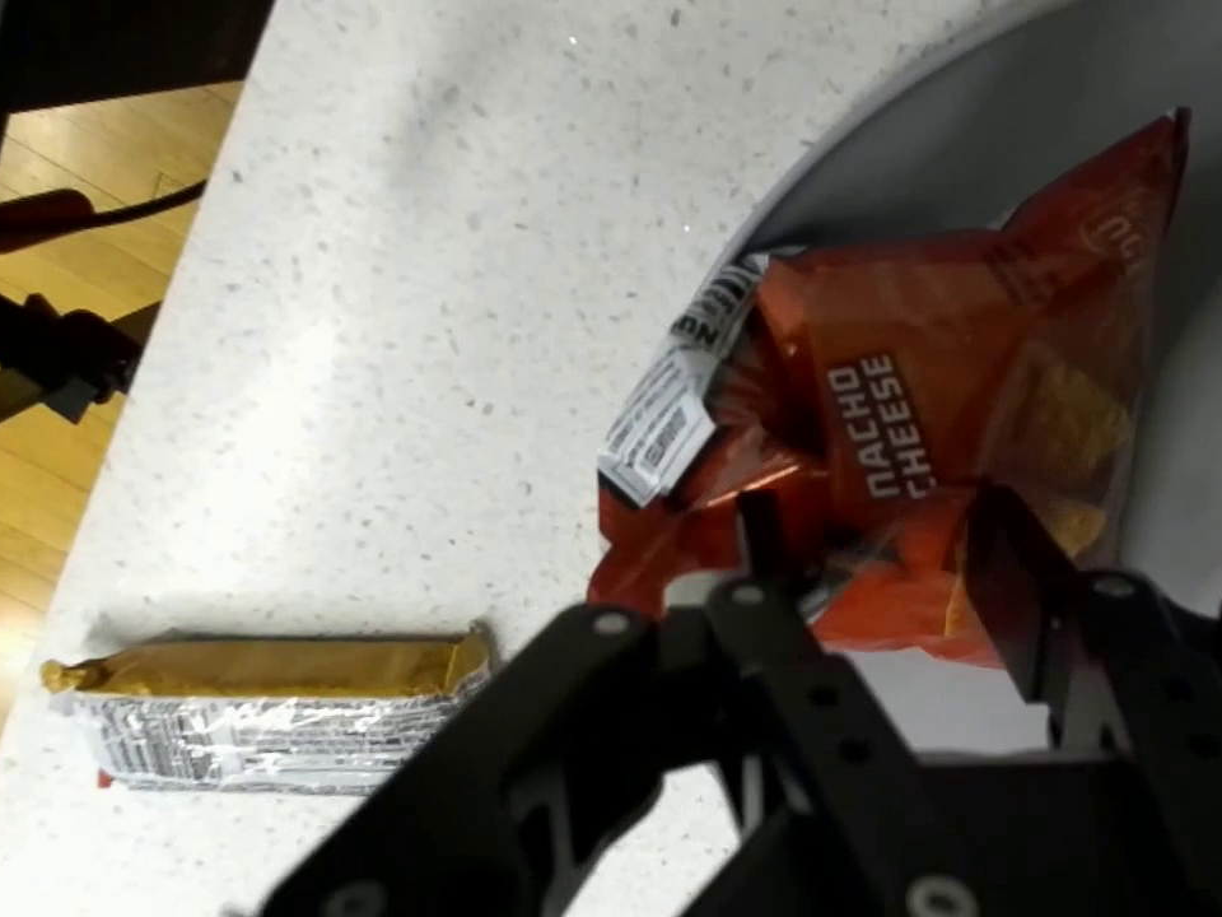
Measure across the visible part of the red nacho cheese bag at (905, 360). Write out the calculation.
Physical span ≈ 8.8 cm
Endpoints: (678, 319), (1135, 402)
Span in pixels = √((1135 - 678)² + (402 - 319)²) = 464 px
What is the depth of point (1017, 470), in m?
0.16
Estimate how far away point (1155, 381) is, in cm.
21.9
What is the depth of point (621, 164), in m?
0.20
